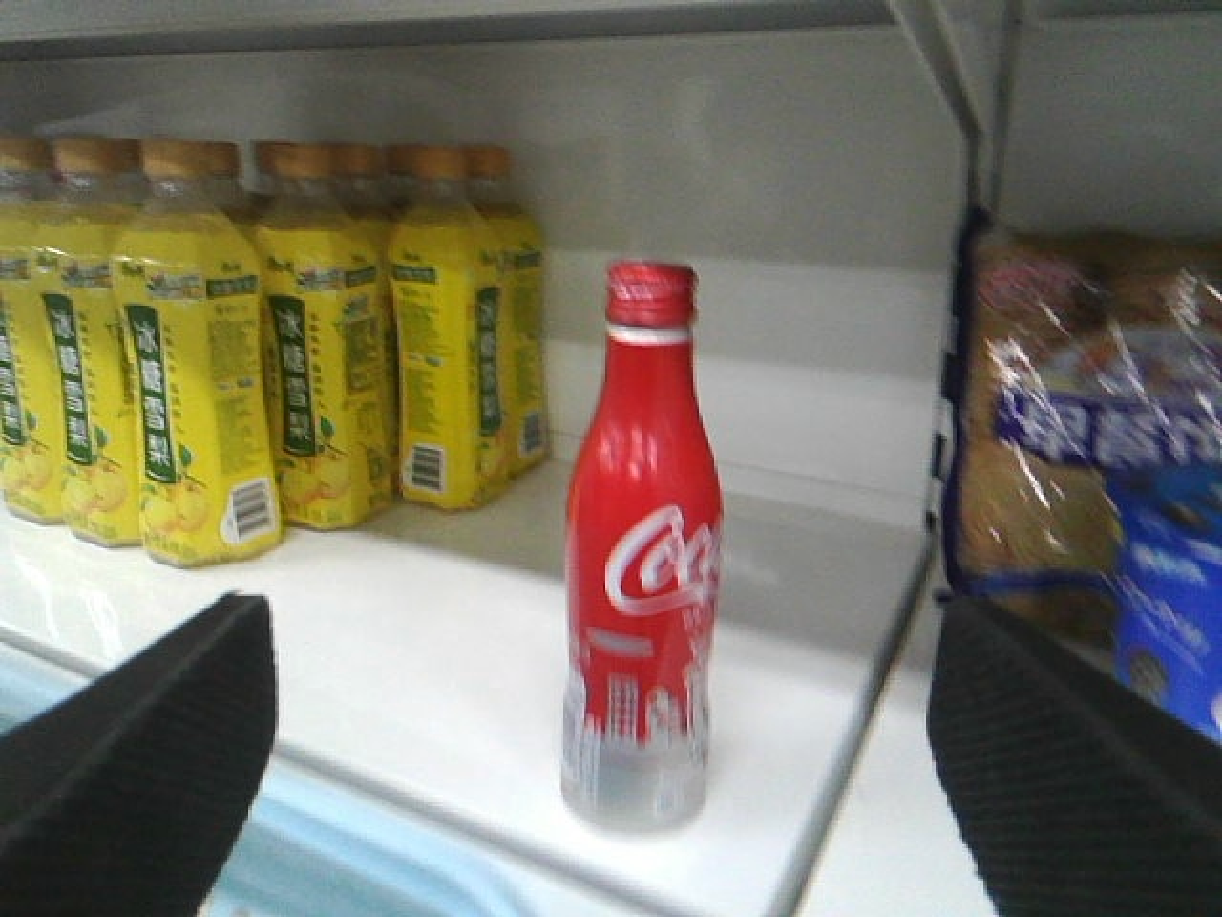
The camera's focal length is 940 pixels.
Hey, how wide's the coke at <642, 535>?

5 cm, roughly.

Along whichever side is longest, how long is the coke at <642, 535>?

It comes to about 19 cm.

